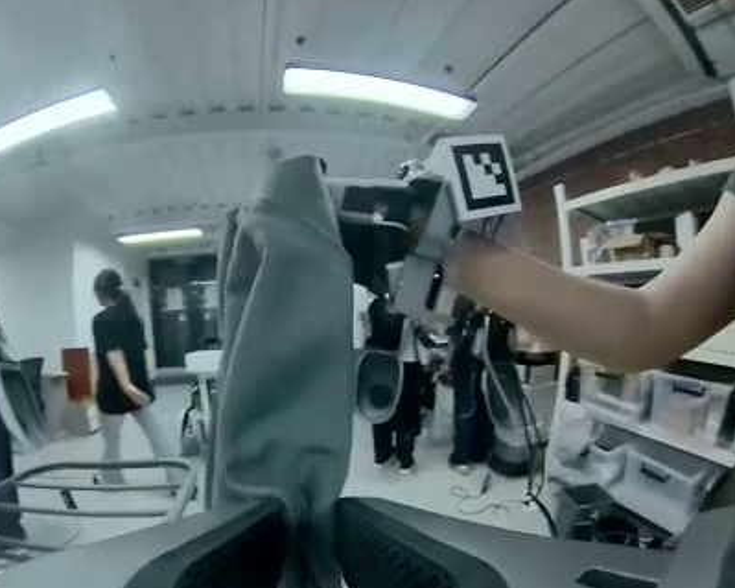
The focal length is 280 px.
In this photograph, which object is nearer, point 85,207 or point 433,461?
point 433,461

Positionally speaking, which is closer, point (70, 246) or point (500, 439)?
point (500, 439)

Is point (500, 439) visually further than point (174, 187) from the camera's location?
No

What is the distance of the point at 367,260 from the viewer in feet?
0.822

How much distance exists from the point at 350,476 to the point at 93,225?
4542 mm

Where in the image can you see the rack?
[26, 493]

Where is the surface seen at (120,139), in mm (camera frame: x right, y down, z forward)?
(-1887, -1422, 1696)

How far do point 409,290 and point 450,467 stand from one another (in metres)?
2.176

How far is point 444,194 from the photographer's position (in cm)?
21.6

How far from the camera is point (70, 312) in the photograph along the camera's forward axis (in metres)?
2.269

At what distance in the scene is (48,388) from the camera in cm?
176.2

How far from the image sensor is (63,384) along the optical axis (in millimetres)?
1901

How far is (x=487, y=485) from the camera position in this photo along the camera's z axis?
1590 millimetres

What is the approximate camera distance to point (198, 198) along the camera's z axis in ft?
10.994

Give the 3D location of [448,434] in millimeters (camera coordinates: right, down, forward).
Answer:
(833, 1306, 2479)

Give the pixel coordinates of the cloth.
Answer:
(284, 338)

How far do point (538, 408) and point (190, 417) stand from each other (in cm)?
292.4

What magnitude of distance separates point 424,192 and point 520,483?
2.189m

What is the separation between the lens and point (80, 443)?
64.37 inches
